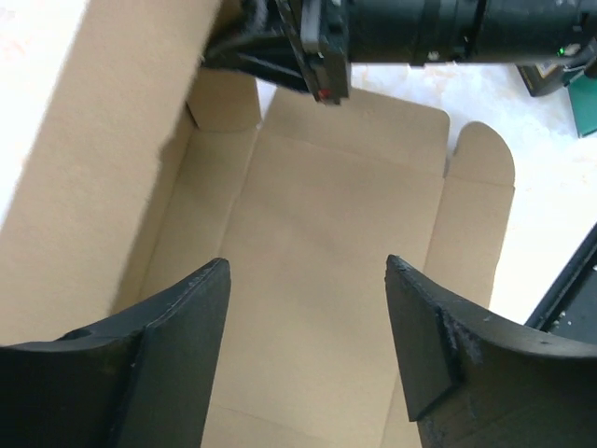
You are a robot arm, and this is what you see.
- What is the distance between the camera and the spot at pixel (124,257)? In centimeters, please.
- Depth: 16.0 cm.
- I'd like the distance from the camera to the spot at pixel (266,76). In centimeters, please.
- 23.5 cm from the camera.
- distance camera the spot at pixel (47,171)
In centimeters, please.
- It's about 16.0 cm away.
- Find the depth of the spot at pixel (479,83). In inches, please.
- About 14.6 in from the camera.
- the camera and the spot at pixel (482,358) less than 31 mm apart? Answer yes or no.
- No.
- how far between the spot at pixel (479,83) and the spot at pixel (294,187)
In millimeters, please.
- Best guess: 219 mm.
